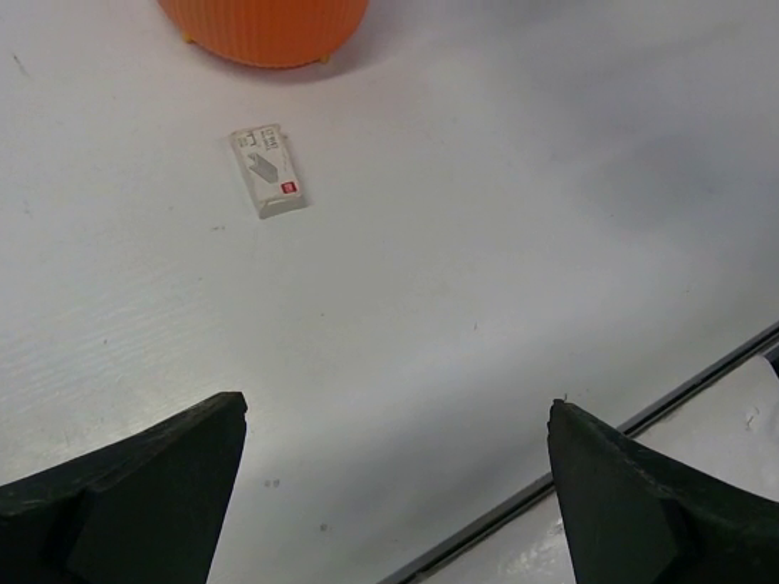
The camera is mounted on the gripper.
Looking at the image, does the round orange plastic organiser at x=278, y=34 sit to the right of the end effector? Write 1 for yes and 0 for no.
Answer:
0
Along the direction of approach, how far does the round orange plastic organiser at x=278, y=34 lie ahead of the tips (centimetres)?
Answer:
26.5 cm
